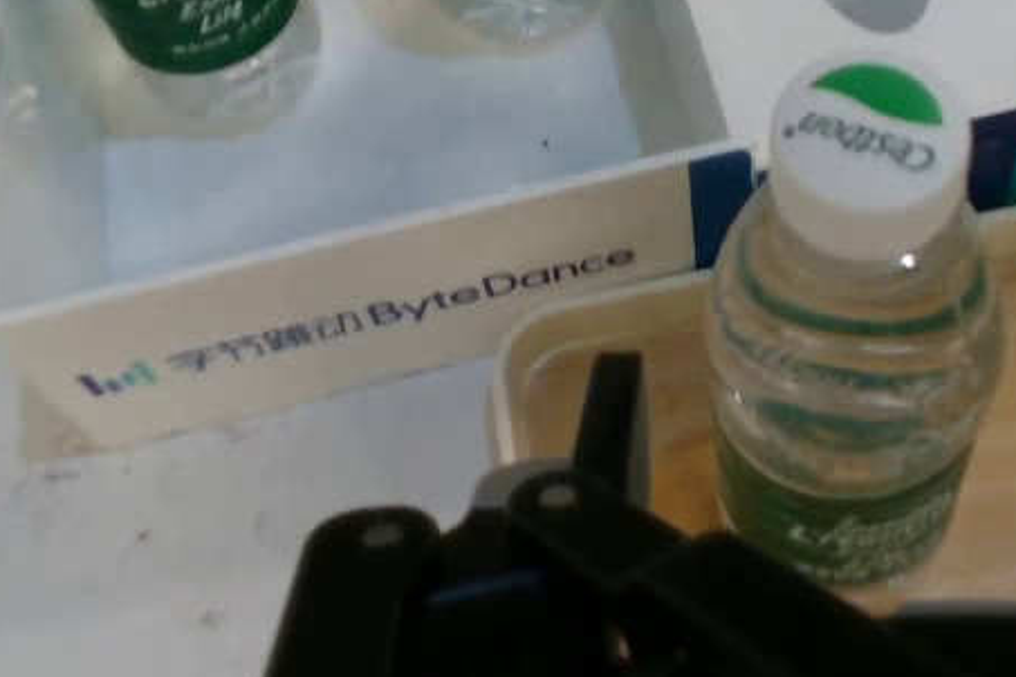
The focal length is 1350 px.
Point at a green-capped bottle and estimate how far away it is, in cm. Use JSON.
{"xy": [853, 330], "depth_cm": 23.6}
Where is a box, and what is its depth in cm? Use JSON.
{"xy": [185, 276], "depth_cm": 33.4}
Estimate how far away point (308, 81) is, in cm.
45.5
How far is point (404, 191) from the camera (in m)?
0.44
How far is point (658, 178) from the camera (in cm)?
35.1
